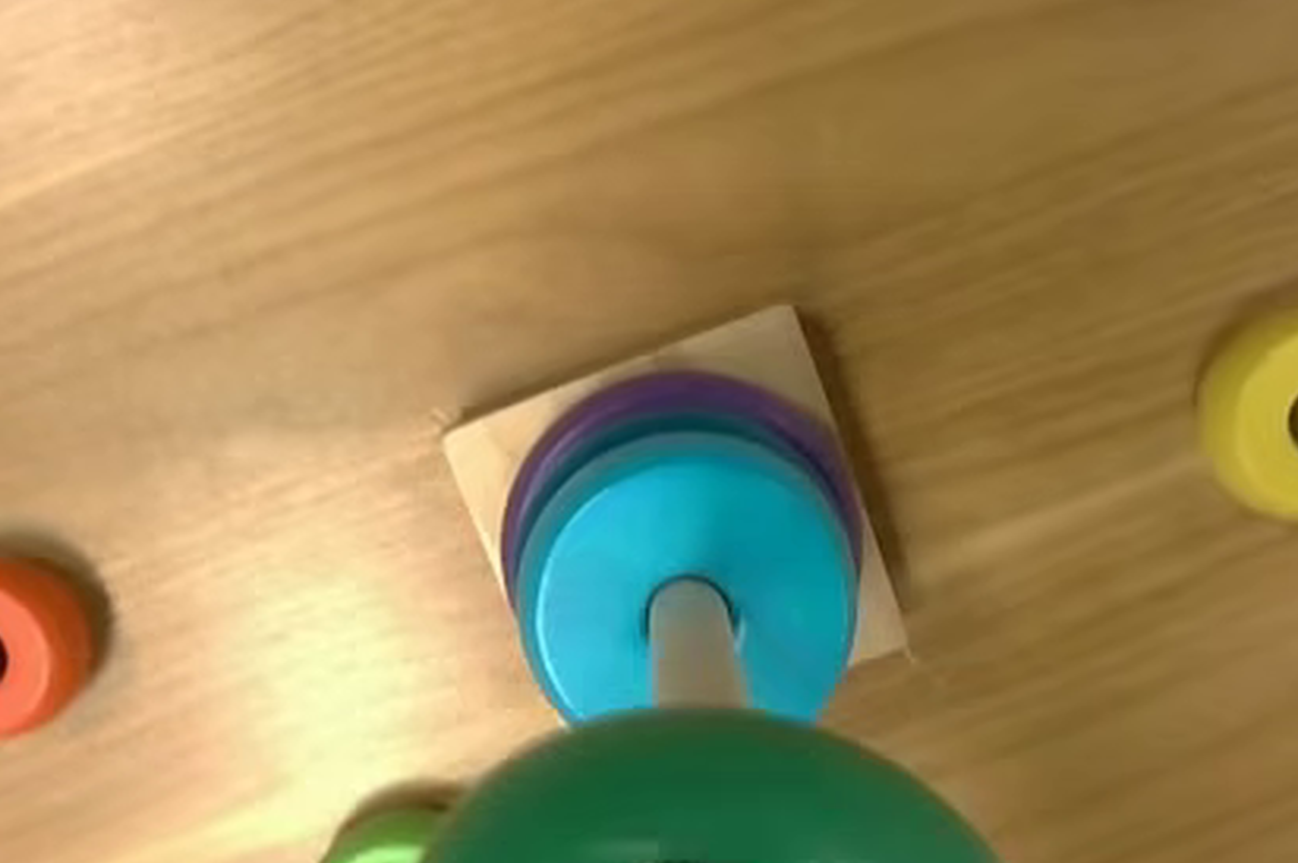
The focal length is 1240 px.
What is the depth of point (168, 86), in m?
0.28
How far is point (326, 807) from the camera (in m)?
0.31
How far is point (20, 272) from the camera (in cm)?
28.5
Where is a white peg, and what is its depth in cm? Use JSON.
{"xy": [691, 650], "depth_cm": 18.8}
